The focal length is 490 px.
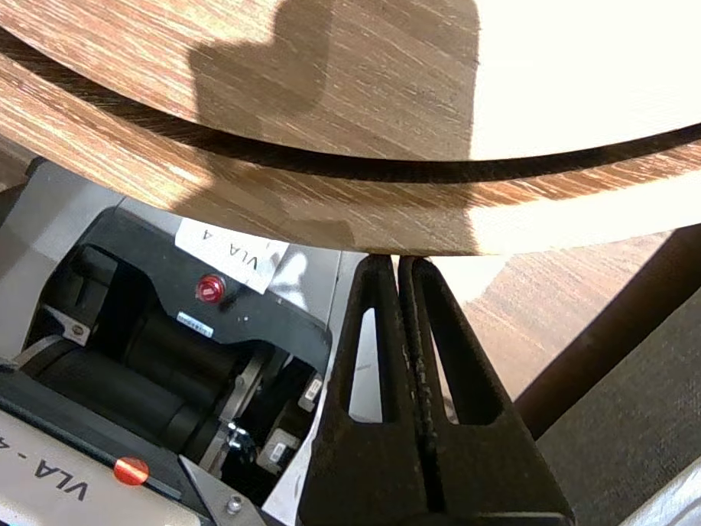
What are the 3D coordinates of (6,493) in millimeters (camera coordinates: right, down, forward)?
(-183, 123, 255)

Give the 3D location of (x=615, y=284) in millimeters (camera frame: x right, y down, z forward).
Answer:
(403, 33, 757)

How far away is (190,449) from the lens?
40.0 cm

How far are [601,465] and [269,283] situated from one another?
1.450ft

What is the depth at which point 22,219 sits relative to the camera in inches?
22.95

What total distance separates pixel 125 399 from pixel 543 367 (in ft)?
2.107

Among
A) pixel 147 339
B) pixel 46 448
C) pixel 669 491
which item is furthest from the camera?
pixel 147 339

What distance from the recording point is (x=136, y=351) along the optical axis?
644mm

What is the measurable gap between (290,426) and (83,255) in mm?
350

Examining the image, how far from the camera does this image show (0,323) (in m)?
0.621

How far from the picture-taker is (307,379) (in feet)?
2.099

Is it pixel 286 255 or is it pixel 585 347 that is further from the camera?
pixel 585 347

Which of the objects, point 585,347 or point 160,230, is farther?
point 585,347

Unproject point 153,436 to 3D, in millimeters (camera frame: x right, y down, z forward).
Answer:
(-159, 139, 392)

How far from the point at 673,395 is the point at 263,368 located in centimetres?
48.2

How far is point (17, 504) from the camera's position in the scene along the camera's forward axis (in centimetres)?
25.4

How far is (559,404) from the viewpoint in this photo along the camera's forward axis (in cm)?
81.3

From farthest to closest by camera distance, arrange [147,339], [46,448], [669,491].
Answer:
[147,339]
[669,491]
[46,448]

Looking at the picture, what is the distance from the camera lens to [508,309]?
0.787m

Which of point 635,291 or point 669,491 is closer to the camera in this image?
point 669,491

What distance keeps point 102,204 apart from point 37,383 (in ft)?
0.824

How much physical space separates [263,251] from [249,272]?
3.1 centimetres

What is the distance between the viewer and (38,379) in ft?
1.217
